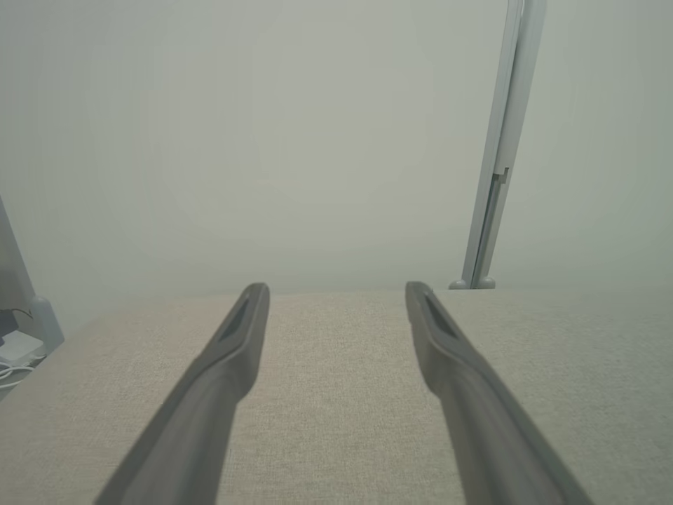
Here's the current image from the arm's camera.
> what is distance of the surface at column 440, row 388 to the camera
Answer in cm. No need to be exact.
8 cm
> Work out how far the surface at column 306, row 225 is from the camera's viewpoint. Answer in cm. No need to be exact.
73 cm
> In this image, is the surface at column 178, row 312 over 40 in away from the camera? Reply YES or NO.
NO
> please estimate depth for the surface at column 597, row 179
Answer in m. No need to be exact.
0.75 m
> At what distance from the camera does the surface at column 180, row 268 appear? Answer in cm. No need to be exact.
74 cm
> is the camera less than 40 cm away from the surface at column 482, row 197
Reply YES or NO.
NO
